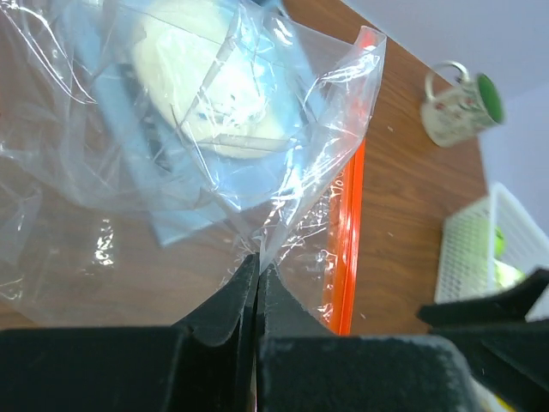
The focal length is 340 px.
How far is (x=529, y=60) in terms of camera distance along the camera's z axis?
0.71m

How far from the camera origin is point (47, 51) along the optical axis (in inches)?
11.48

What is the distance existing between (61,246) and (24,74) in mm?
150

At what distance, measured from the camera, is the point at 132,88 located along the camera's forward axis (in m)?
0.32

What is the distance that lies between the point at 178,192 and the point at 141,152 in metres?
0.05

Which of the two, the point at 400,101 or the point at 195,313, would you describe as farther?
the point at 400,101

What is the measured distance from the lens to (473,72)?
2.464ft

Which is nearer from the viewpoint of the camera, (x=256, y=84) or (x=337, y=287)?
(x=337, y=287)

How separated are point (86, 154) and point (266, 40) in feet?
0.88

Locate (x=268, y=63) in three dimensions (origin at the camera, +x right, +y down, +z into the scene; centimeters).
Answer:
(-1.4, -18.2, 41.8)

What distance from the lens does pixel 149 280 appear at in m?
0.29

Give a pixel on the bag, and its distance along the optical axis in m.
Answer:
[196,129], 0.345 m

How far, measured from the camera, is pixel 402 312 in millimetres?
481

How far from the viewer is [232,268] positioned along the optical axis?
1.126 feet

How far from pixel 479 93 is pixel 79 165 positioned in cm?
61.1

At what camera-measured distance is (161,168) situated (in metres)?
0.32

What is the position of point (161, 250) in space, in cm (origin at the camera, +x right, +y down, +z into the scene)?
(-10.8, 3.8, 30.5)

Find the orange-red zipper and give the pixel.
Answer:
(350, 232)

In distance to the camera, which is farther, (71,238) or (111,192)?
(111,192)
